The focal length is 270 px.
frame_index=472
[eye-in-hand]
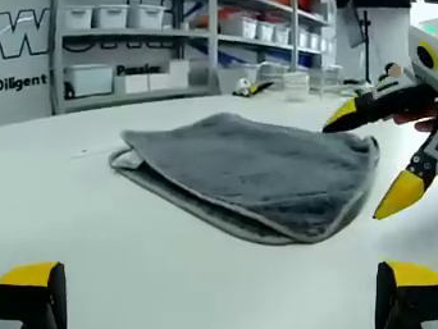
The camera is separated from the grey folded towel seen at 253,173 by 13.2 inches.
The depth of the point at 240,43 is 133.1 inches.
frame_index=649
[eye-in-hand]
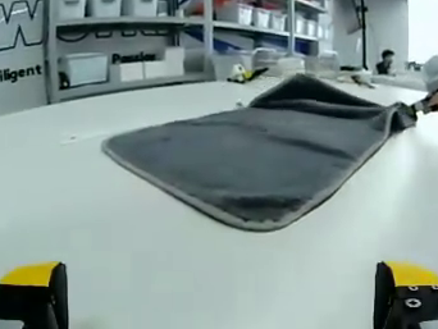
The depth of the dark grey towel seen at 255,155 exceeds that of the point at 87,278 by 7.4 inches.
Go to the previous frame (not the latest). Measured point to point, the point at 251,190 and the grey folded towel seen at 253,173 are 1.9 inches apart.
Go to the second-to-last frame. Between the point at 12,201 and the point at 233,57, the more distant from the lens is the point at 233,57.
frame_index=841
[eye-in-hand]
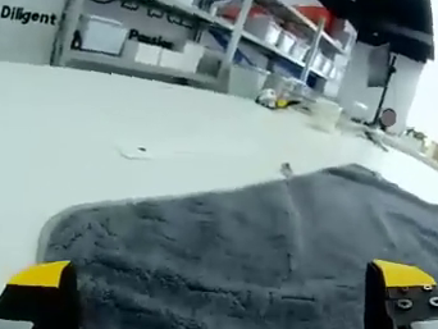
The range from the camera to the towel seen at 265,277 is 7.5 inches.
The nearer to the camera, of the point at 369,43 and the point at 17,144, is the point at 17,144.
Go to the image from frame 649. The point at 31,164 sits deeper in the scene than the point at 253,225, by 4.9 inches.
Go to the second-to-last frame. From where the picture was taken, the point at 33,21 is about 71.4 inches away.
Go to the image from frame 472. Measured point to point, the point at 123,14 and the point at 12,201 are 88.9 inches apart.
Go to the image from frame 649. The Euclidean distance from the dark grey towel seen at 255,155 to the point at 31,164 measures 12.6 inches.
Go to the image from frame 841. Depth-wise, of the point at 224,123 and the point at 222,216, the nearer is the point at 222,216.
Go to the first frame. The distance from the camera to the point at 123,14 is 78.3 inches.
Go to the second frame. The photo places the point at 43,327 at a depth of 2.7 inches.
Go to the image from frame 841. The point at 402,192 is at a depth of 19.8 inches.
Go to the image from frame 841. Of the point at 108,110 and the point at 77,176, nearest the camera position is the point at 77,176.
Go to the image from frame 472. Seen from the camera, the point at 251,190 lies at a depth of 11.4 inches.
